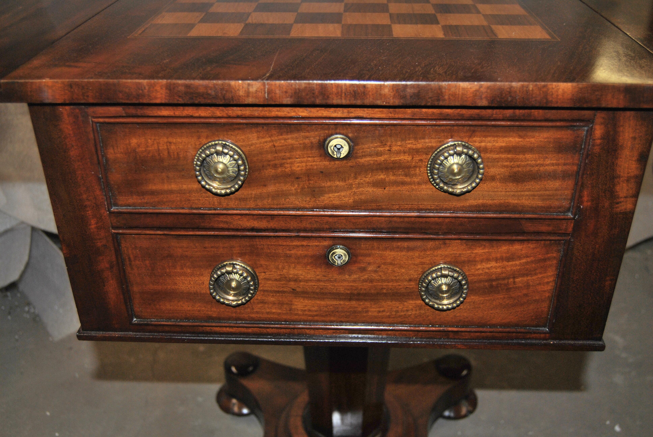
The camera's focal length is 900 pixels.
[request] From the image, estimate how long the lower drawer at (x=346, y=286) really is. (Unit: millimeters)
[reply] It's 388mm long.
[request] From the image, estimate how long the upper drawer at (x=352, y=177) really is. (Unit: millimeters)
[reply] It's 402mm long.
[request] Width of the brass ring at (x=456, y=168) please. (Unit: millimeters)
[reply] About 45mm across.
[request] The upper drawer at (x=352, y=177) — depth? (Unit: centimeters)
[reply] It's 77cm away.
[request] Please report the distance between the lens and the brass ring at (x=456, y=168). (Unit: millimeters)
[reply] Maybe 748mm.
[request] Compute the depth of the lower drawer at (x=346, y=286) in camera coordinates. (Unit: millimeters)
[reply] That's 818mm.
